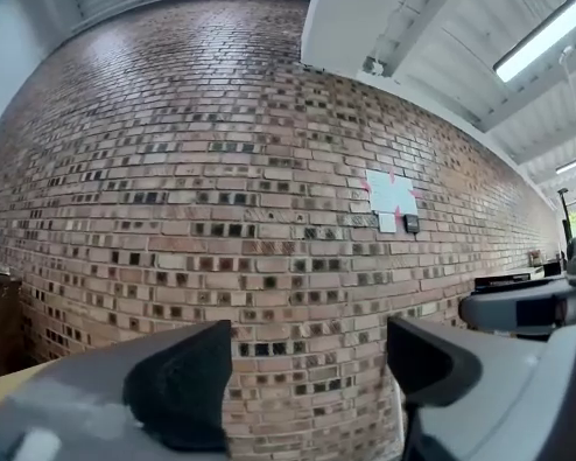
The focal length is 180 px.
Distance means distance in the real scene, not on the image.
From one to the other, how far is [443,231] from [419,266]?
298mm

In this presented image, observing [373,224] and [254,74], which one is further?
[254,74]

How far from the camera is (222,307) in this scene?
0.567m

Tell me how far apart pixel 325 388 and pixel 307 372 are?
108mm

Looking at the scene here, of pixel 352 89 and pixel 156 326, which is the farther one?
pixel 352 89

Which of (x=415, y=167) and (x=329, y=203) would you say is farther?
(x=415, y=167)

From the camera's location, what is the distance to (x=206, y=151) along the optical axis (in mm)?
694

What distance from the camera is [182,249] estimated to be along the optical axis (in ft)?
1.957

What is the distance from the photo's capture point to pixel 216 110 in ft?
2.459

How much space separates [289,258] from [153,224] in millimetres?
537

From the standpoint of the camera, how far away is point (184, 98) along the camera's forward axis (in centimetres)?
74.9

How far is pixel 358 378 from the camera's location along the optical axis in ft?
1.790

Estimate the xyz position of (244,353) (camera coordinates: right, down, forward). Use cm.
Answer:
(-16.0, 42.1, 53.7)

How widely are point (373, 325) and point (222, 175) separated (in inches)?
33.58

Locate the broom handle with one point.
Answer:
(400, 416)

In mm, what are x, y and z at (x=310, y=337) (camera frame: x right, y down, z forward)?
(75, 387, 574)

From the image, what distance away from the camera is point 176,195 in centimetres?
63.8

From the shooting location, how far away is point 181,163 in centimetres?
67.0
